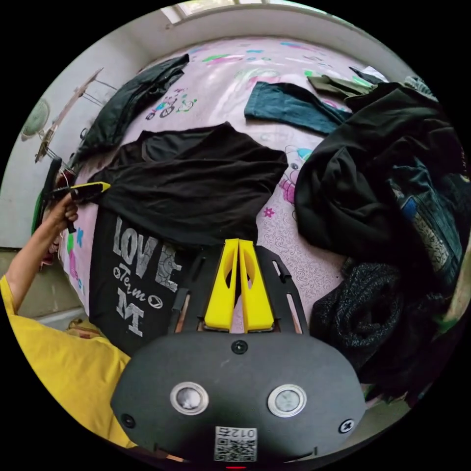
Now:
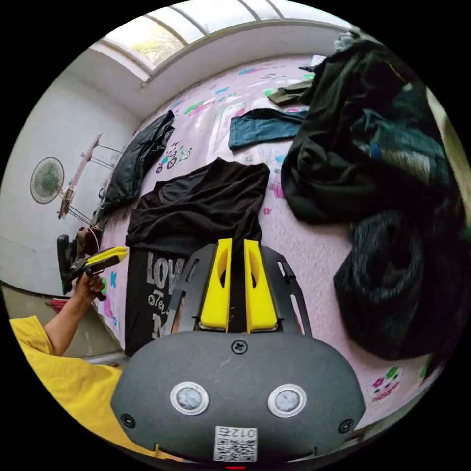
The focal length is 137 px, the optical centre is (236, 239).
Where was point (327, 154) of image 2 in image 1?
[357, 175]
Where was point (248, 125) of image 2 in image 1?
[275, 97]
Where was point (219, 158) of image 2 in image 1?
[227, 123]
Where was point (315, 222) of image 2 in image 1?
[316, 243]
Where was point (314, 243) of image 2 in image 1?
[307, 264]
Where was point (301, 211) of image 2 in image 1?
[307, 227]
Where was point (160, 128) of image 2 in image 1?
[167, 69]
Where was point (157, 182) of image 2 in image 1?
[143, 132]
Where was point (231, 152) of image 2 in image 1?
[244, 120]
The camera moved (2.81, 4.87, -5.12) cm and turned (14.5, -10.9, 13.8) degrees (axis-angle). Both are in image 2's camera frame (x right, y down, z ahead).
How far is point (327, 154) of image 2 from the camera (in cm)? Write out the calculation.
In image 1: (357, 175)
Lens distortion: too large to triangulate
Depth by eye ≈ 20.7 cm
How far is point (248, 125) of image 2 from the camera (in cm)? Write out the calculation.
In image 1: (275, 97)
Lens distortion: too large to triangulate
Depth by eye ≈ 33.6 cm
